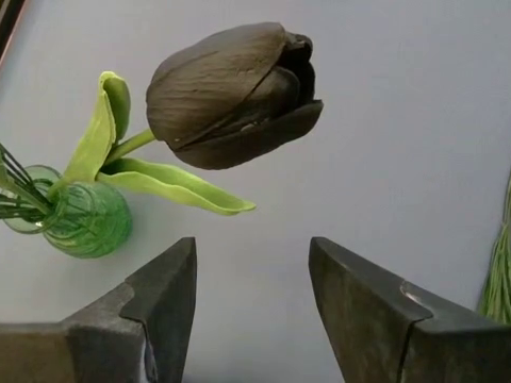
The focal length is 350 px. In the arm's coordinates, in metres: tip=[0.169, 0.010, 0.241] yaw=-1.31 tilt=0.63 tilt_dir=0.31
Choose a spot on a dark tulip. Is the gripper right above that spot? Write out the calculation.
Dark tulip: at (234, 97)
Going straight down, the gripper lands at: (242, 280)
Offset right in the image ≈ -0.005 m
Offset up in the image ≈ 0.030 m
Image right, in the arm's axes = (cos(yaw), sin(yaw)) = (cos(-1.31), sin(-1.31)) = (0.258, -0.966)
Image up, in the arm's axes = (-sin(yaw), cos(yaw)) = (0.966, 0.258)
Move = offset right × image right + offset up × image up = -0.005 × (0.258, -0.966) + 0.030 × (0.966, 0.258) = (0.028, 0.013) m
Goal = tip + move = (0.169, 0.010) + (0.028, 0.013) = (0.197, 0.023) m
Distance to move = √(0.028² + 0.013²) = 0.031 m
Lined up (within 0.02 m)? 0.031 ≥ 0.02, so no
